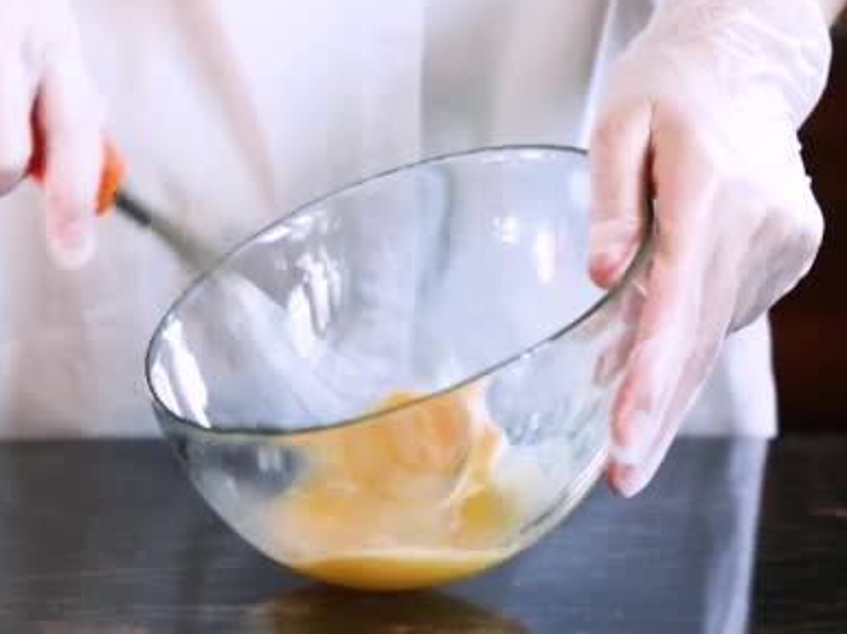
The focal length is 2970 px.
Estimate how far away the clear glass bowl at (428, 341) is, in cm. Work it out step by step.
Edge pixels: (146, 350), (628, 350)
Physical span: about 19.5 cm
Apparent span = 628 - 146 = 482 px
Depth = focal length * physical span / apparent span = 2970 * 19.5 / 482 = 120.2 cm
